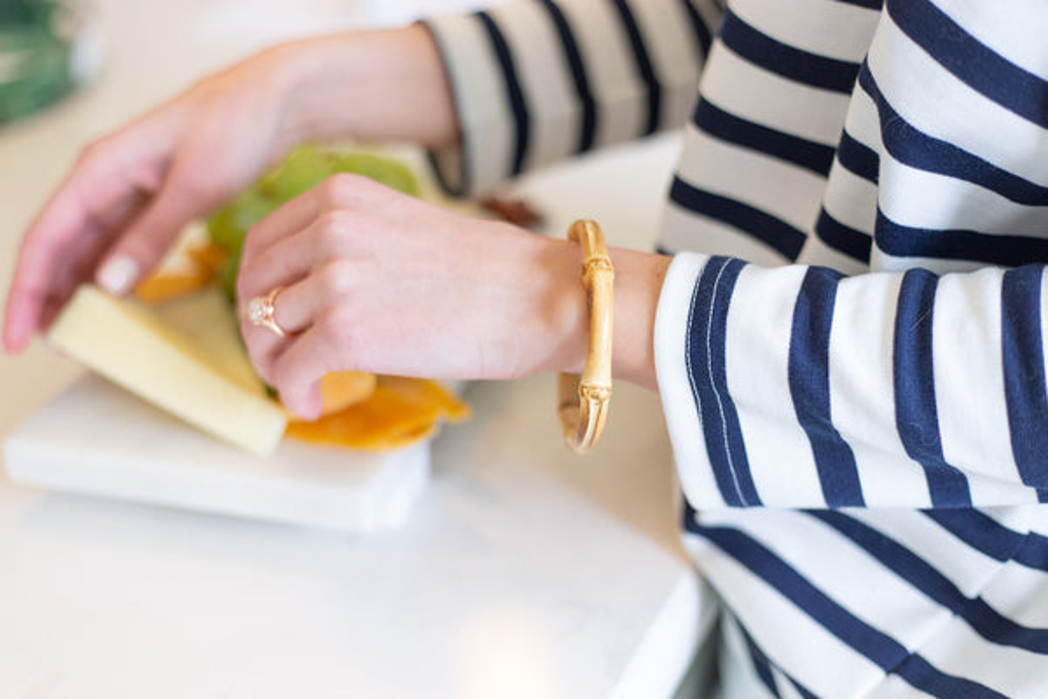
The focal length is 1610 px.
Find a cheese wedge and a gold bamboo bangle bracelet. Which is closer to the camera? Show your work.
Cheese wedge: at (175, 362), depth ≈ 60.5 cm
Gold bamboo bangle bracelet: at (598, 346), depth ≈ 51.1 cm
Depths: 51.1 < 60.5
Closer: gold bamboo bangle bracelet
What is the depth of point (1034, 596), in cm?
52.5
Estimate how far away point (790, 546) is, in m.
0.565
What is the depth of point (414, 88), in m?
0.707
